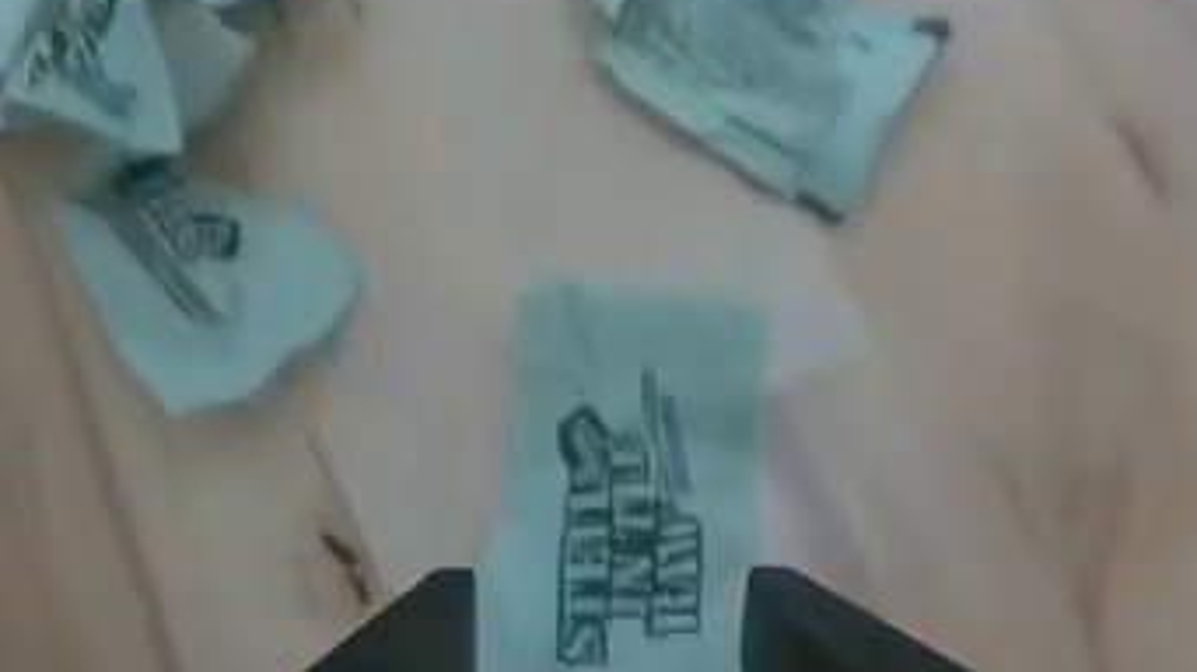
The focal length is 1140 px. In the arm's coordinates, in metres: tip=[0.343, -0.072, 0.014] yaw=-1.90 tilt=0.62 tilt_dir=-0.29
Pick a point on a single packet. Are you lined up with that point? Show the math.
Single packet: at (628, 537)
Spot straight below the gripper: (596, 630)
Gap right in the picture ≈ 0.004 m
Gap up in the picture ≈ 0.011 m
Picture right, in the arm's axes = (cos(yaw), sin(yaw)) = (cos(-1.90), sin(-1.90)) = (-0.323, -0.946)
Picture up, in the arm's axes = (-sin(yaw), cos(yaw)) = (0.946, -0.323)
Move = gap right × picture right + gap up × picture up = 0.004 × (-0.323, -0.946) + 0.011 × (0.946, -0.323) = (0.009, -0.007) m
Goal = tip + move = (0.343, -0.072) + (0.009, -0.007) = (0.352, -0.079) m
Distance to move = √(0.009² + (-0.007)²) = 0.011 m
Lined up (within 0.02 m)? 0.011 < 0.02, so yes
